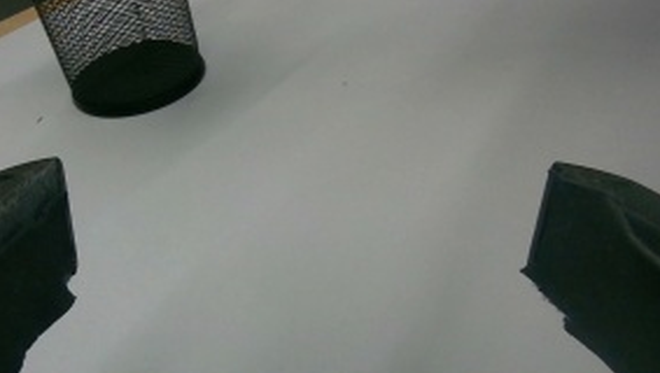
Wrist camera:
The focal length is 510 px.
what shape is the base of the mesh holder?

round

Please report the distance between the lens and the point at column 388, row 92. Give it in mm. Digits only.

278

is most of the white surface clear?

yes, it's mostly empty

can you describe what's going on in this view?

a dark mesh cup stands near the top left of a plain pale surface, with its top cut off by the frame. two dark gripper fingers poke in from the left and right edges, spread apart with nothing between them.

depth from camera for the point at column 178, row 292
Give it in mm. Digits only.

181

